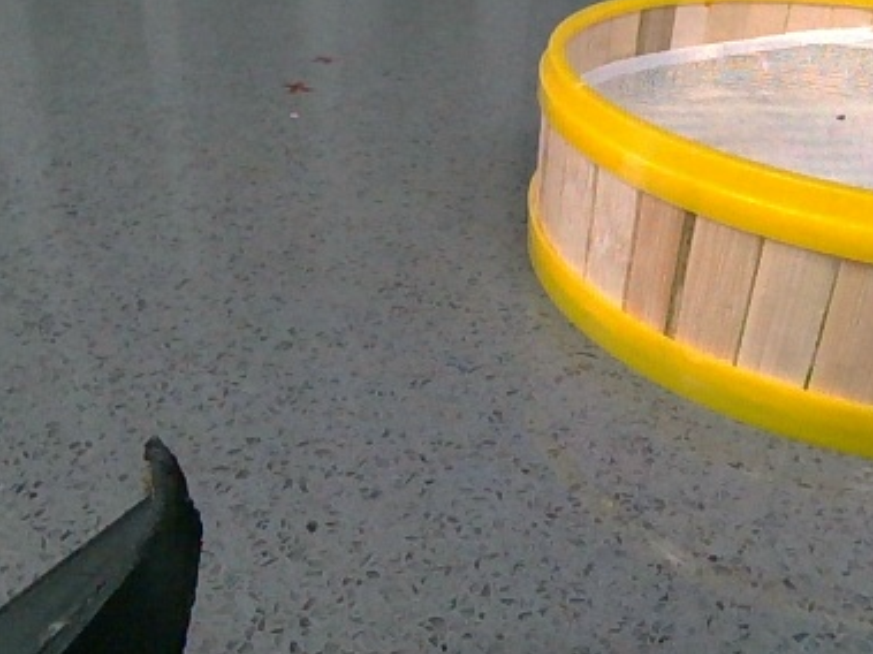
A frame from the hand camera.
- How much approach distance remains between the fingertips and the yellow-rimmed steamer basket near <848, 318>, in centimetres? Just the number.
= 10.7
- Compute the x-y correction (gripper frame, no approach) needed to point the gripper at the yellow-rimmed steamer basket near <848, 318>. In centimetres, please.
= 7.4 to the right and 3.7 down
